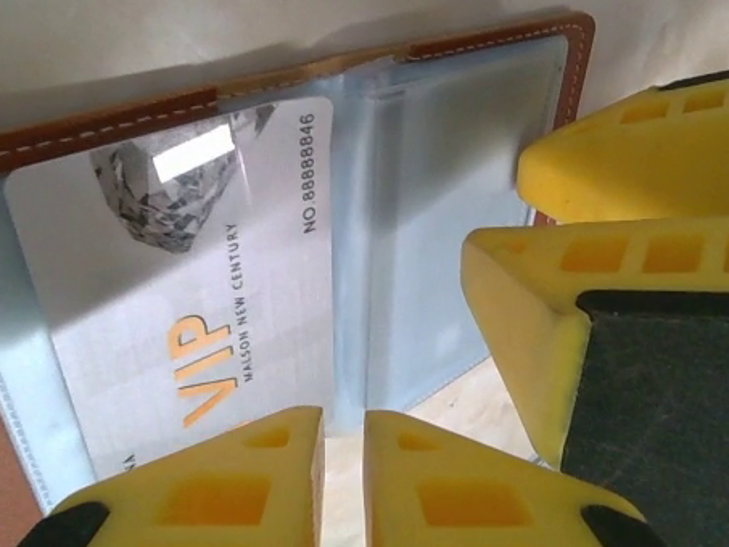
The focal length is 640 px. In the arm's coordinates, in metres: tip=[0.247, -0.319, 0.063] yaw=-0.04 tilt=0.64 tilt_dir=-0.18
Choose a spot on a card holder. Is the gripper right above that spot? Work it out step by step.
Card holder: at (435, 118)
Spot straight below the gripper: (226, 305)
Error right in the picture ≈ 0.051 m
Error up in the picture ≈ 0.025 m
Picture right, in the arm's axes = (cos(yaw), sin(yaw)) = (cos(-0.04), sin(-0.04)) = (0.999, -0.040)
Picture up, in the arm's axes = (-sin(yaw), cos(yaw)) = (0.040, 0.999)
Move = error right * picture right + error up * picture up = 0.051 * (0.999, -0.040) + 0.025 * (0.040, 0.999) = (0.052, 0.023) m
New position = tip + move = (0.247, -0.319) + (0.052, 0.023) = (0.299, -0.296) m
Distance to move = sqrt(0.052^2 + 0.023^2) = 0.057 m
Lined up (within 0.02 m)? 0.057 >= 0.02, so no
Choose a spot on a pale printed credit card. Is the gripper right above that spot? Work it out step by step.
Pale printed credit card: at (177, 246)
Spot straight below the gripper: (226, 305)
Error right in the picture ≈ -0.008 m
Error up in the picture ≈ 0.016 m
Picture right, in the arm's axes = (cos(yaw), sin(yaw)) = (cos(-0.04), sin(-0.04)) = (0.999, -0.040)
Picture up, in the arm's axes = (-sin(yaw), cos(yaw)) = (0.040, 0.999)
Move = error right * picture right + error up * picture up = -0.008 * (0.999, -0.040) + 0.016 * (0.040, 0.999) = (-0.007, 0.016) m
New position = tip + move = (0.247, -0.319) + (-0.007, 0.016) = (0.240, -0.303) m
Distance to move = sqrt((-0.007)^2 + 0.016^2) = 0.017 m
Lined up (within 0.02 m)? 0.017 < 0.02, so yes
